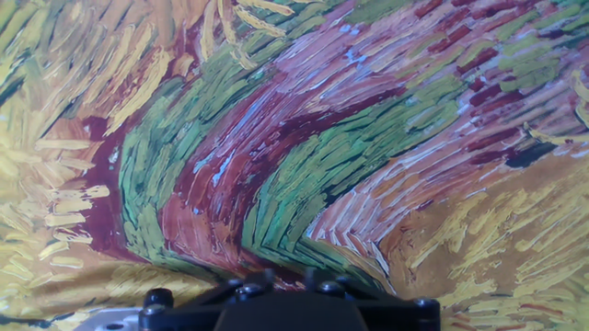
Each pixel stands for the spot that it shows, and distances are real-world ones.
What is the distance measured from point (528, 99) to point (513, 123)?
0.029 m

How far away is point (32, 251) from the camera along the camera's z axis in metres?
0.426

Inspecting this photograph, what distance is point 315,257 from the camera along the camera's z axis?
42.2cm

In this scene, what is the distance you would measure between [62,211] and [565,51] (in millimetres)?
538

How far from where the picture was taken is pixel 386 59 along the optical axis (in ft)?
1.397

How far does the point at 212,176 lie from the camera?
42.7 centimetres

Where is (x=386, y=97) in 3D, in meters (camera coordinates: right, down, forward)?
(0.092, -0.065, 0.425)

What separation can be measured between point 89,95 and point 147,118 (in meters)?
0.064

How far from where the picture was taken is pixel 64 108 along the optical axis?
429 millimetres

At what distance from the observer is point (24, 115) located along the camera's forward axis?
429 millimetres

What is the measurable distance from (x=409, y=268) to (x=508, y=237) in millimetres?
105

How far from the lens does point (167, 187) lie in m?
0.427

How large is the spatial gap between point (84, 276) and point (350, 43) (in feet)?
1.178

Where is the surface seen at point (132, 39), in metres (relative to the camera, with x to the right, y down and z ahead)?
(-0.169, -0.126, 0.429)

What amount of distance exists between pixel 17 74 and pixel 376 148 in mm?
378

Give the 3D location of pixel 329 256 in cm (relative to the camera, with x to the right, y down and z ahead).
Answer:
(3.3, 9.6, 42.2)

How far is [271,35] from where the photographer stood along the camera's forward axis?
0.428 m

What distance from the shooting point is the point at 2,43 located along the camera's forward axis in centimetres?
42.9
